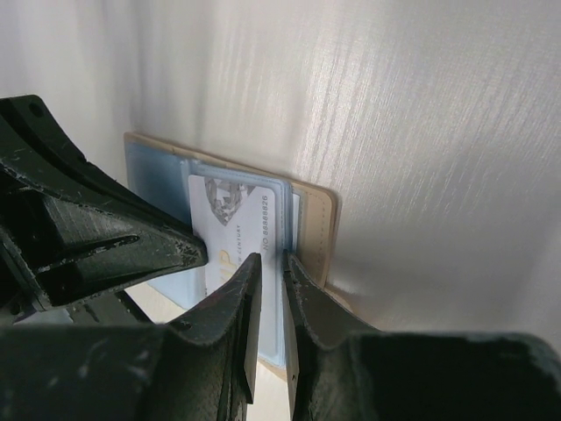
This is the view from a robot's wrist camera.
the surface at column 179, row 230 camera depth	7 inches
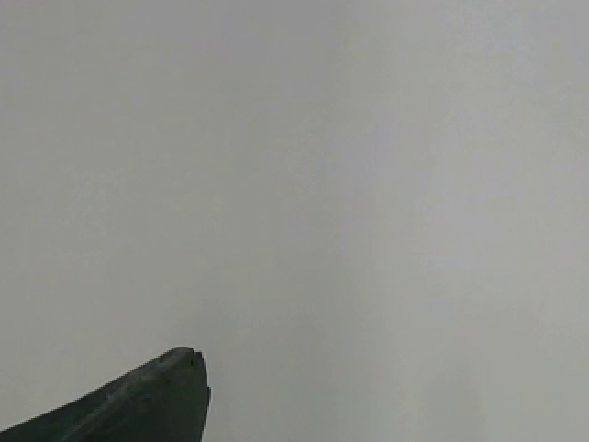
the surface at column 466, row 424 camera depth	14 inches
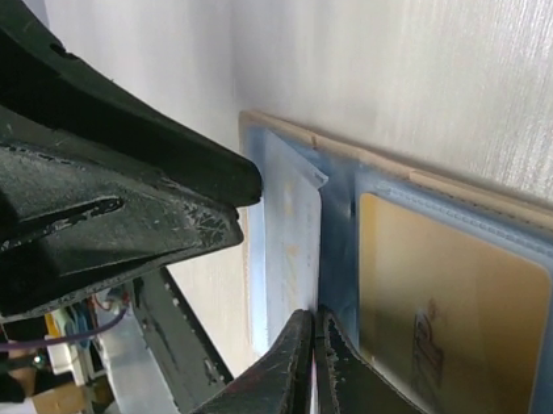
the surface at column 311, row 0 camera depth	6 inches
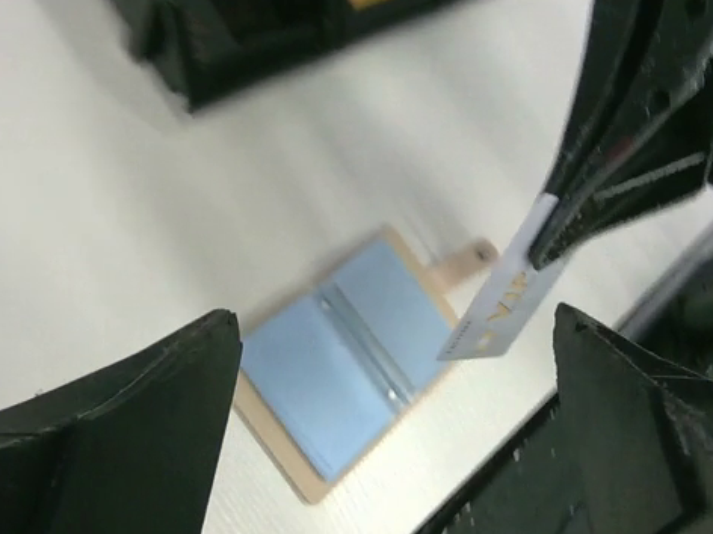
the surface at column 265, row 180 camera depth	15 inches
